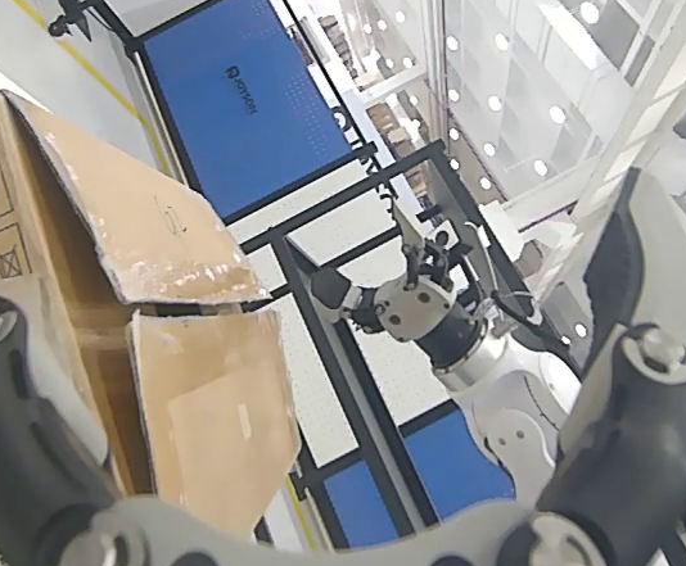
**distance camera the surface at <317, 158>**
11.8 feet.

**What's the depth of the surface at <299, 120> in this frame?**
11.9 feet.

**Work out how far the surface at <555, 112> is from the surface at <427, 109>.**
6.0 feet.

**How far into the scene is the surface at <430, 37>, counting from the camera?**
24.1 feet.

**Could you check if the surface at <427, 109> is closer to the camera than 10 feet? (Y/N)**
N.

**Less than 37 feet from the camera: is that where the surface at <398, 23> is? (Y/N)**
Y.

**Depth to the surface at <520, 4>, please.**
24.3 feet.

